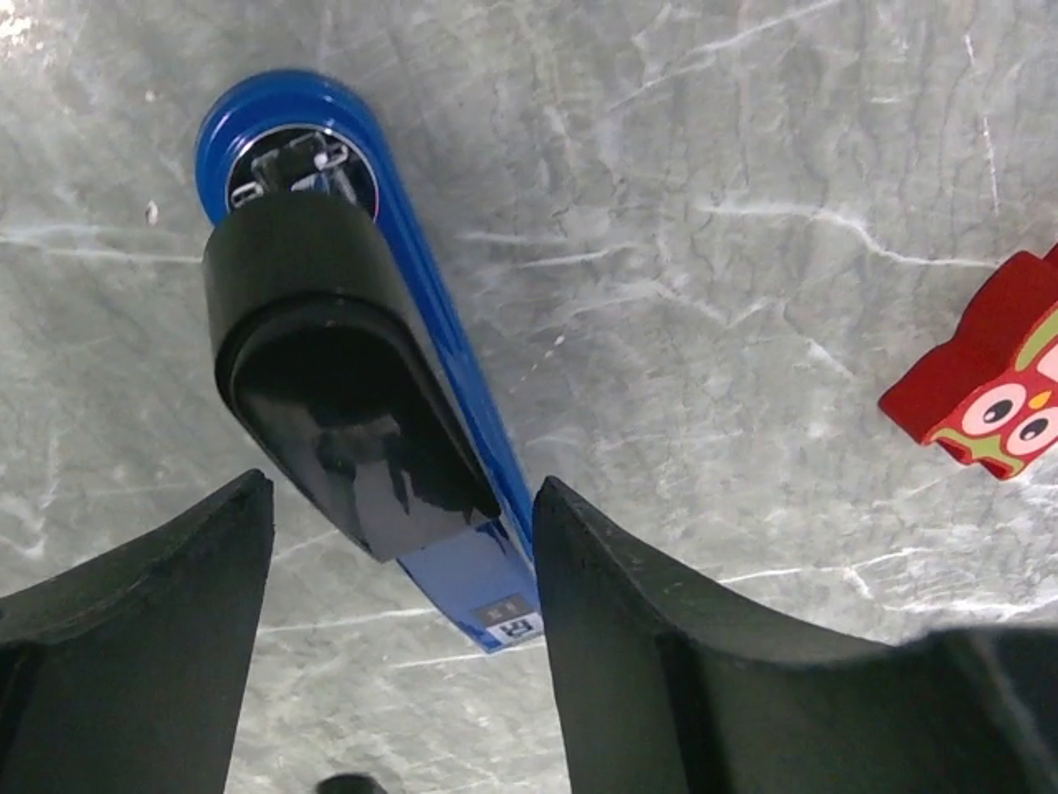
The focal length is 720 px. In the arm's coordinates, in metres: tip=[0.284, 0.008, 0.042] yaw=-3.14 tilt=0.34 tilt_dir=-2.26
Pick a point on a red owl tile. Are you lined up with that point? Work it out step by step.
Red owl tile: at (991, 397)
Going straight down, the gripper lands at: (402, 485)
Error right in the picture ≈ 0.164 m
Error up in the picture ≈ -0.008 m, ignoring height (the point only appears above the landing spot because of the viewpoint)
Picture right, in the arm's axes = (cos(yaw), sin(yaw)) = (cos(-3.14), sin(-3.14)) = (-1.000, -0.002)
Picture up, in the arm's axes = (-sin(yaw), cos(yaw)) = (0.002, -1.000)
Move = error right · picture right + error up · picture up = 0.164 · (-1.000, -0.002) + (-0.008) · (0.002, -1.000) = (-0.164, 0.008) m
Target = tip + move = (0.284, 0.008) + (-0.164, 0.008) = (0.120, 0.016) m
Length of the move = √((-0.164)² + 0.008²) = 0.164 m
Lined up (within 0.02 m)? 0.164 ≥ 0.02, so no
